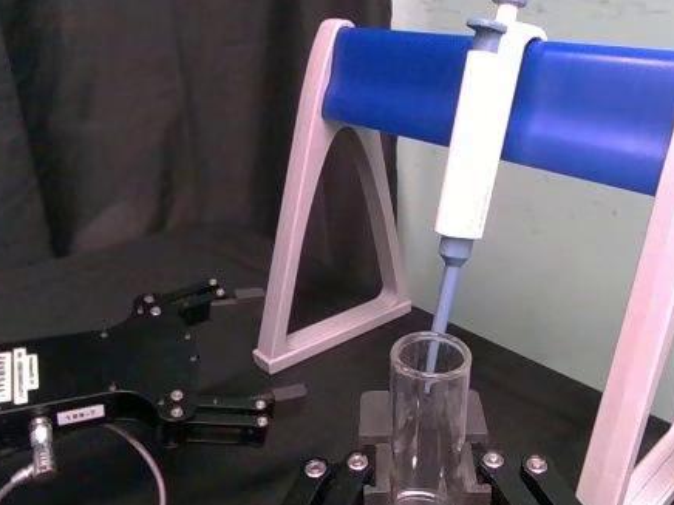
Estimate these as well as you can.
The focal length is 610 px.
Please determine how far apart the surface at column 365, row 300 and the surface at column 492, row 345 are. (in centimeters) 14.2 cm
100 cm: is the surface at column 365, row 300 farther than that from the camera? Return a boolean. false
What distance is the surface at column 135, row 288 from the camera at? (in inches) 25.6 in
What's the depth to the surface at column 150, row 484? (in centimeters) 40.1 cm
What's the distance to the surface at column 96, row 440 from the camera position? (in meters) 0.437 m
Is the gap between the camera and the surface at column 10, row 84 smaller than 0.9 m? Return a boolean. true
